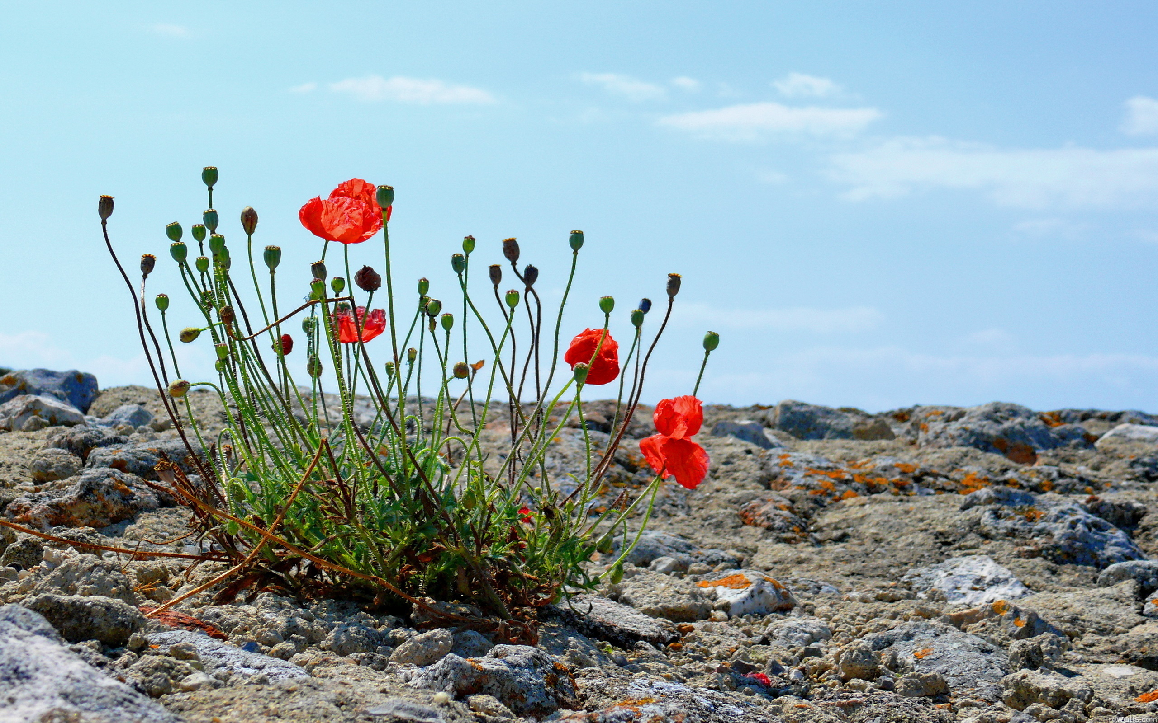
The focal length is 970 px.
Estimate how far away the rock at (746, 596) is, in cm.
334.8
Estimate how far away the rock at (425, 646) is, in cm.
217.8
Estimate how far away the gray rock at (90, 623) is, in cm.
195.8
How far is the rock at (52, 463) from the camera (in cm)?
369.1
